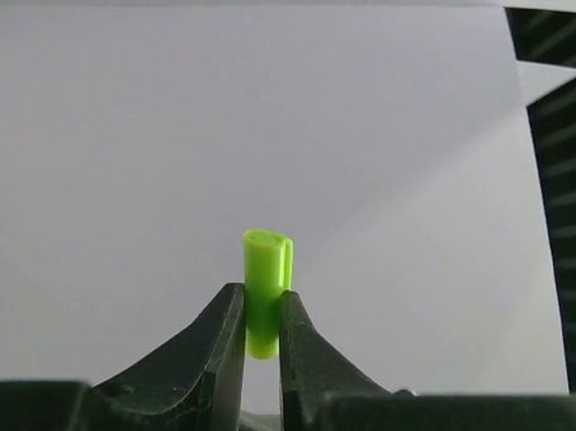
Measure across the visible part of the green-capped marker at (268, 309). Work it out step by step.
Physical size: about 3.9 cm
Edges: (268, 231), (268, 358)
Apparent size = 358 - 231 = 127 px
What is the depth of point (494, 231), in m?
0.817
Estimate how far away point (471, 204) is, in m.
0.818
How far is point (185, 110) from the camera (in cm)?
77.9
